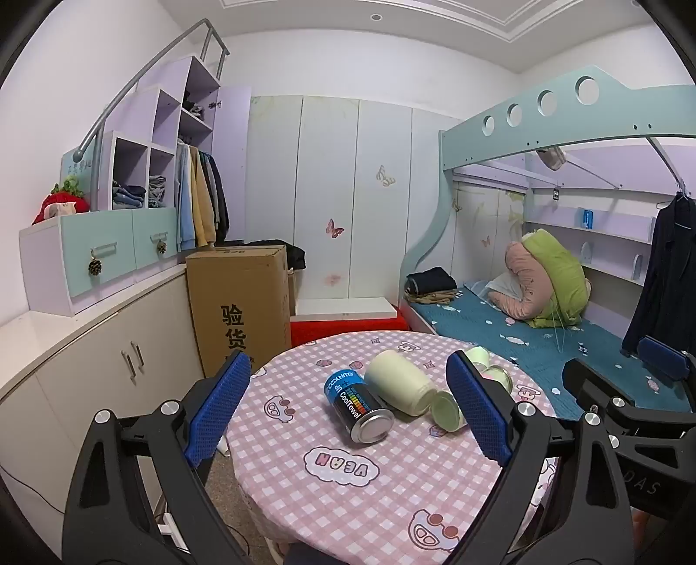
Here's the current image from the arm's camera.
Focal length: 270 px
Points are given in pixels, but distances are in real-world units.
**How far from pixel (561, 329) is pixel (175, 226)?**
About 2.20 m

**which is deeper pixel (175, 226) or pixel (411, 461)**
Pixel (175, 226)

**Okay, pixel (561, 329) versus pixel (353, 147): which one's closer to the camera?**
Pixel (561, 329)

